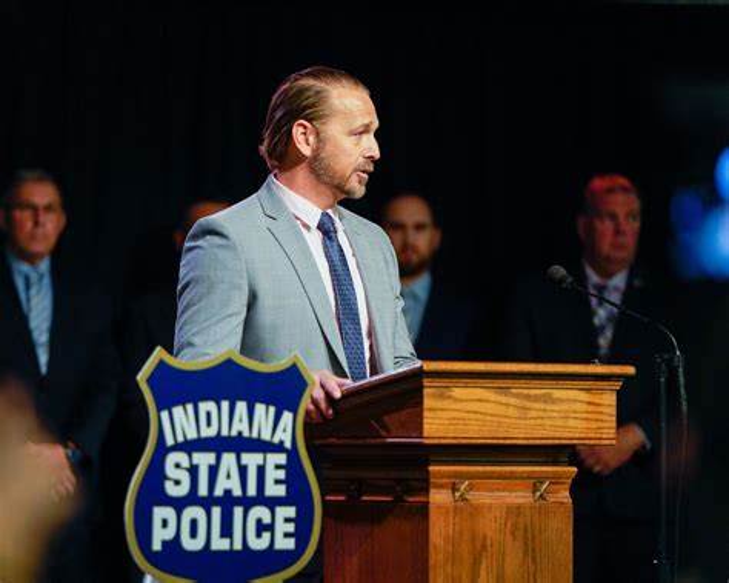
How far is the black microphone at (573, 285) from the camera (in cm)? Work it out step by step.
Opposite edges: (550, 267), (681, 352)
Real size across the view: about 40.5 cm
Apparent size = sqrt((681 - 550)^2 + (352 - 267)^2) = 156 px
Focal length: about 2510 px
Distance = focal length * real size / apparent size = 2510 * 40.5 / 156 = 651.6 cm
